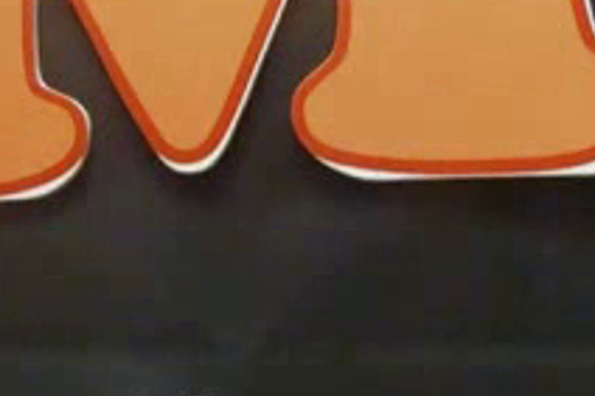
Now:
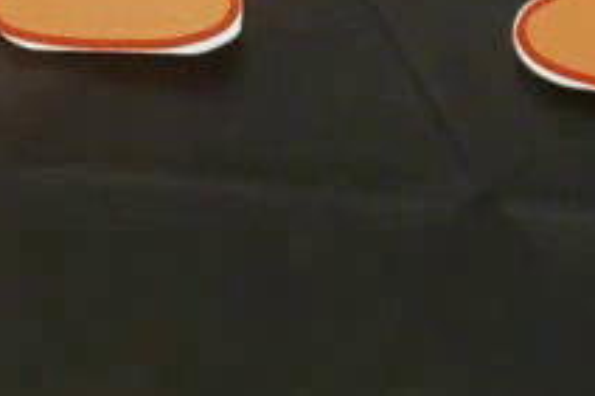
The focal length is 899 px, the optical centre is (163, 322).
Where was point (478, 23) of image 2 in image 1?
out of view
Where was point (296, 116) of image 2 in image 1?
out of view
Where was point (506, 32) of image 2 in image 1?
out of view
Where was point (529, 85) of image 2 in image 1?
out of view
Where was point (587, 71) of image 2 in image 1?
out of view
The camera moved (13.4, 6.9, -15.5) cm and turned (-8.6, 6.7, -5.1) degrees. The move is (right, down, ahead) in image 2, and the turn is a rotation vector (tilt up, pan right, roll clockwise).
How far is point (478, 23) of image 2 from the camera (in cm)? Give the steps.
Same point in image 1: out of view, so can't triangulate
Estimated depth: about 47.1 cm
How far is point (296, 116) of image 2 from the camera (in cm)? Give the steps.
Same point in image 1: out of view, so can't triangulate
Estimated depth: about 50.5 cm
